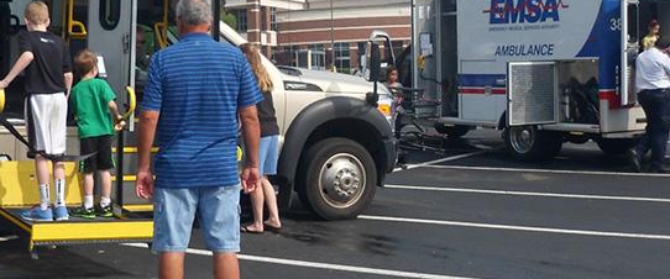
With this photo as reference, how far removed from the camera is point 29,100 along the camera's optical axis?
7.70m

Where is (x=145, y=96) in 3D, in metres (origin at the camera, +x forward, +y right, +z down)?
(5.39, -0.93, -0.21)

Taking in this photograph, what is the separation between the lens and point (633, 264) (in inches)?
325

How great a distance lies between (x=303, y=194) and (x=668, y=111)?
600 cm

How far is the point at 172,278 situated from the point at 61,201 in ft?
8.72

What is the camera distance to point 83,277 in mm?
7349

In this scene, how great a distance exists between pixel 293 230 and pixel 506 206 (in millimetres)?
2711

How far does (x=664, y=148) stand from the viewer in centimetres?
1428

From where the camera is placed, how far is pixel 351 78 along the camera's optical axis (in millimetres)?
10648

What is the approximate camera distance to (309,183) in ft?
32.7

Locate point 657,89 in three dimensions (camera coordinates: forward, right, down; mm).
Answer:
(13742, 3915, -615)

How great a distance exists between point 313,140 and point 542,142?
6.03m

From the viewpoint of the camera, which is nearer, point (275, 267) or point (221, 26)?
point (275, 267)

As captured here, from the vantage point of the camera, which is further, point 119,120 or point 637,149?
point 637,149

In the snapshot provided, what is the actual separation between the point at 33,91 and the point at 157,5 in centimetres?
219

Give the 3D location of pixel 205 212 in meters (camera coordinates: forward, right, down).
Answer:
(5.42, -0.63, 0.36)

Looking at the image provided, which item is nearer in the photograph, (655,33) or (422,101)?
(655,33)

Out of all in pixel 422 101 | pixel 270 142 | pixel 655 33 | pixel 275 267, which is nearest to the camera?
pixel 275 267

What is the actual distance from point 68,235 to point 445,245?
3.20 m

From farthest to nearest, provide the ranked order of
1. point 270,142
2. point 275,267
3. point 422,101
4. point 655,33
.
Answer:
point 422,101, point 655,33, point 270,142, point 275,267

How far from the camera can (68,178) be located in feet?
27.4

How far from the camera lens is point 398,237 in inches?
365

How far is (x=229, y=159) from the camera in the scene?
17.7 feet
